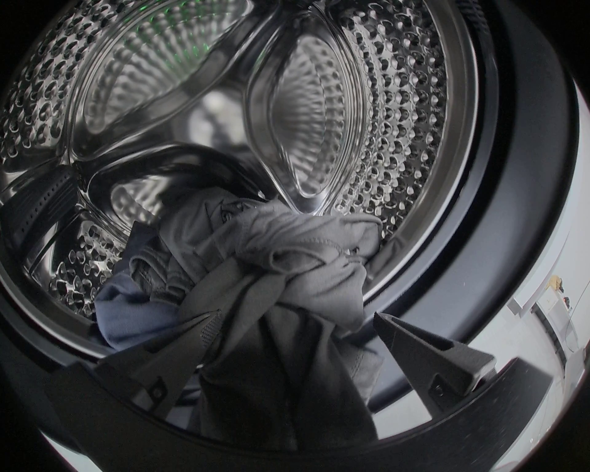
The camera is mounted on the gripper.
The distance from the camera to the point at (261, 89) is 0.159 meters.
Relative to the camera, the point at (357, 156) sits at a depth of 0.278 meters.
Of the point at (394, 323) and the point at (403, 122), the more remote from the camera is the point at (403, 122).
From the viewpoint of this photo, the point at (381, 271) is 0.116 meters away.
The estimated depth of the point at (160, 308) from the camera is 0.095 meters.
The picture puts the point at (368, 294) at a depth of 0.110 meters.
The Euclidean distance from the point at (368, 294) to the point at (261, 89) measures 0.257 meters.
